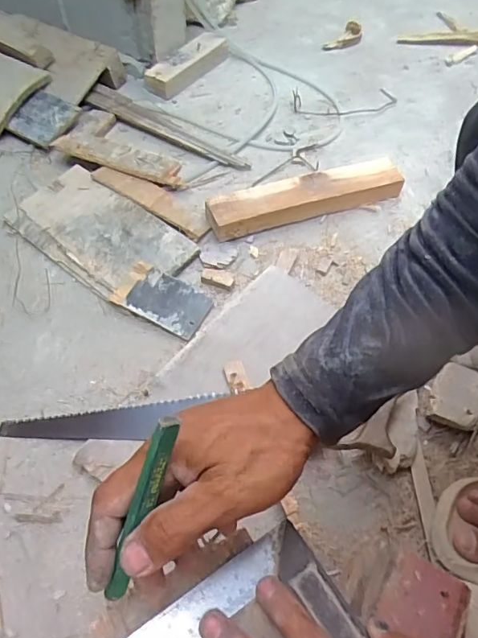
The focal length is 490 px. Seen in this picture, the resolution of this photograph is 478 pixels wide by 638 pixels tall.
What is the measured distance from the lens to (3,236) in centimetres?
74.7

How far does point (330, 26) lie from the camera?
111.8 cm

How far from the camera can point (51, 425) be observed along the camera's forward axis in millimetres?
584

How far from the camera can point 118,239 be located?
729 millimetres

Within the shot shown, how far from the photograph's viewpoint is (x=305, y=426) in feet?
0.923

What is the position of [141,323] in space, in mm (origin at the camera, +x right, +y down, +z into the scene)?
(-131, 6, 664)

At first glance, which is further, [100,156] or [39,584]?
[100,156]

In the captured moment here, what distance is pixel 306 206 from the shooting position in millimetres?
743

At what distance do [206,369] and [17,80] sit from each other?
0.691 metres

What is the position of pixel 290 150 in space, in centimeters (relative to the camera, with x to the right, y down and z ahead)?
(9.0, -29.6, 86.2)

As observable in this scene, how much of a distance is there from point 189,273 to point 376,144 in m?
0.437

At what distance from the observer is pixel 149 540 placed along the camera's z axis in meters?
0.260

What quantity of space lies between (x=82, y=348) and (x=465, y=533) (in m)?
0.494

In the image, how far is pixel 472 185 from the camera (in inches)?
11.11

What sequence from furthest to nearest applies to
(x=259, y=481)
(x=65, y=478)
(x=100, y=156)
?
(x=100, y=156) → (x=65, y=478) → (x=259, y=481)

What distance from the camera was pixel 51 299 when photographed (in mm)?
690

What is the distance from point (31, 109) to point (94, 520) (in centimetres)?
84.5

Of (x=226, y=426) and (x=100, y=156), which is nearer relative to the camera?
(x=226, y=426)

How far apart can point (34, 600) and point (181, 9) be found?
1044mm

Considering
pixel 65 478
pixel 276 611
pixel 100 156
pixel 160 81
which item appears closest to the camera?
pixel 276 611

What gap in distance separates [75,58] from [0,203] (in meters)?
0.365

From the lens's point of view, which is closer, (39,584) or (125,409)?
(39,584)

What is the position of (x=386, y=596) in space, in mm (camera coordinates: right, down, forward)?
(100, 189, 340)
